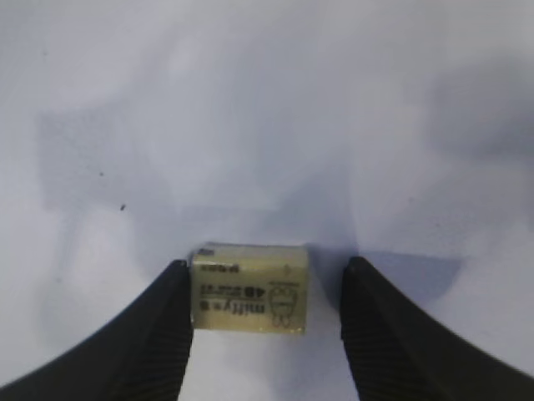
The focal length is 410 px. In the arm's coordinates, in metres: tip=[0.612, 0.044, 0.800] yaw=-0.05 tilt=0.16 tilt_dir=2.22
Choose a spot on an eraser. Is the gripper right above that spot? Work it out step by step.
Eraser: at (248, 299)
Going straight down, the gripper lands at: (264, 270)
Error right in the image ≈ -0.004 m
Error up in the image ≈ -0.004 m
Image right, in the arm's axes = (cos(yaw), sin(yaw)) = (cos(-0.05), sin(-0.05)) = (0.999, -0.050)
Image up, in the arm's axes = (-sin(yaw), cos(yaw)) = (0.050, 0.999)
Move = error right * image right + error up * image up = -0.004 * (0.999, -0.050) + (-0.004) * (0.050, 0.999) = (-0.004, -0.004) m
Goal = tip + move = (0.612, 0.044) + (-0.004, -0.004) = (0.608, 0.040) m
Distance to move = sqrt((-0.004)^2 + (-0.004)^2) = 0.006 m
Lined up (within 0.02 m)? 0.006 < 0.02, so yes
